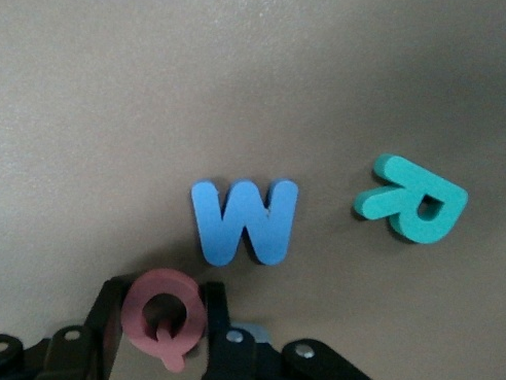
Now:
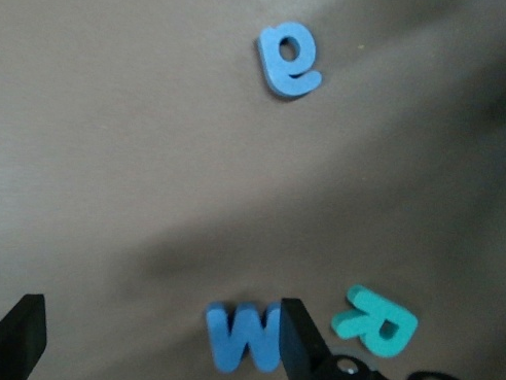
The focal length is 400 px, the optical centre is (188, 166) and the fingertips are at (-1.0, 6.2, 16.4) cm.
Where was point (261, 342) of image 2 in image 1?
[264, 226]
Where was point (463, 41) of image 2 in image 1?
out of view
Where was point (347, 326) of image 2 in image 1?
[374, 205]
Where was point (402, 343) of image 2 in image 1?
[447, 224]
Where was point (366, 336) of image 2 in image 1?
[400, 216]
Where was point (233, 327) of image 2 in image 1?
[227, 207]
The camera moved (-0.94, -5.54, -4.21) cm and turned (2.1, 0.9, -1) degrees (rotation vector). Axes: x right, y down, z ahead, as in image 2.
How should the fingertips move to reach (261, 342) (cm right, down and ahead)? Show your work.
Match in image 1: (264, 226)
Lens distortion: small
Without the rotation = (264, 226) rotated by (-2.1, -0.9, 1) degrees = (257, 242)
Shift in y = 242 - 342 = -100 px
Pixels from centre = 242 - 166 = 76 px
Depth = (focal length * move down - pixels from centre * move ahead) / shift = (400 * (-5.54) - 76 * (-4.21)) / (-100) = (-2216 - (-319.96)) / (-100) = -1896.04 / (-100) = 19.0 cm
Right of the camera = (x - centre x) * depth / focal length = (261 - 188) * 19.0 / 400 = 3.5 cm
Down from the camera = (y - centre y) * depth / focal length = (342 - 166) * 19.0 / 400 = 8.4 cm
Offset = (right, down, depth) - fingertips = (3.5, 8.4, 19.0) - (-1.0, 6.2, 16.4) = (4.5, 2.2, 2.6) cm
Between the fingers? no
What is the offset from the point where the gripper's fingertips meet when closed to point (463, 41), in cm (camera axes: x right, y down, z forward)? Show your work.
Match in image 1: out of view, so can't triangulate
Estimated depth ≈ 18.6 cm
Right of the camera ≈ 13.0 cm
Down from the camera ≈ -5.9 cm
Offset = (right, down, depth) - fingertips = (13.0, -5.9, 18.6) - (-1.0, 6.2, 16.4) = (14.0, -12.1, 2.2) cm
Between the fingers? no
